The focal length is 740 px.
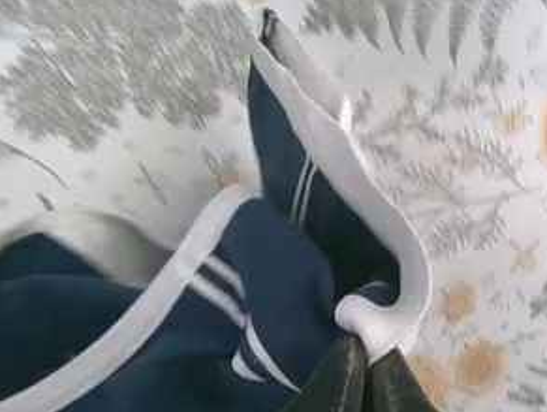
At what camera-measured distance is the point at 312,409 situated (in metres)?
0.10

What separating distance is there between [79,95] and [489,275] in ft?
0.73

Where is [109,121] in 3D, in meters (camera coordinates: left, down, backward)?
(0.071, -0.036, -0.342)

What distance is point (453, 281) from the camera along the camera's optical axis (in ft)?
1.25

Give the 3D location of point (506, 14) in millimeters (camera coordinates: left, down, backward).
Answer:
(-124, -102, -389)

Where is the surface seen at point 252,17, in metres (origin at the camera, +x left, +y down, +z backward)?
(0.008, -0.087, -0.357)

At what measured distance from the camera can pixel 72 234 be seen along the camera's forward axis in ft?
1.11

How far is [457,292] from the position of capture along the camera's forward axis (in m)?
0.38

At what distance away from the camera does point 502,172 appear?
0.39 metres

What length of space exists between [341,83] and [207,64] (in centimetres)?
6.5

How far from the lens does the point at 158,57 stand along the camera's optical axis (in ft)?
1.14

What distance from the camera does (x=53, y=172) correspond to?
33.6 cm

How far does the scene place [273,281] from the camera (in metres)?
0.19

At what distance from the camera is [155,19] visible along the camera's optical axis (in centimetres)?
34.7

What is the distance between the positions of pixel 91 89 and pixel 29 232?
6.8 centimetres

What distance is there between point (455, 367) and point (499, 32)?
180mm
